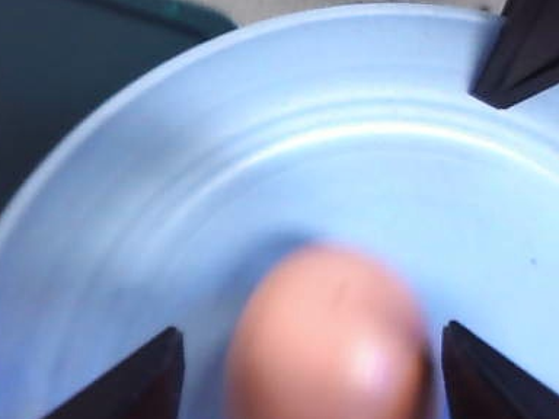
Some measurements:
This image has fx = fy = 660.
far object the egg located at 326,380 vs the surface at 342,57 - the surface at 342,57
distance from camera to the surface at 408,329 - 121 mm
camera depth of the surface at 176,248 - 162 mm
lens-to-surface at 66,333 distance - 149 mm
